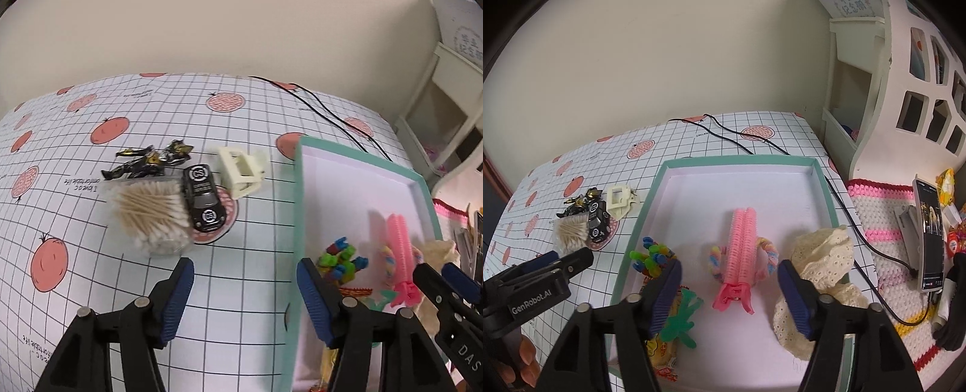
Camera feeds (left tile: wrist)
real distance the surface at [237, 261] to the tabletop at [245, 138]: 0.165 meters
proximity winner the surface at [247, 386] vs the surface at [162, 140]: the surface at [247, 386]
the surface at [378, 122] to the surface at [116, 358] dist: 0.587 meters
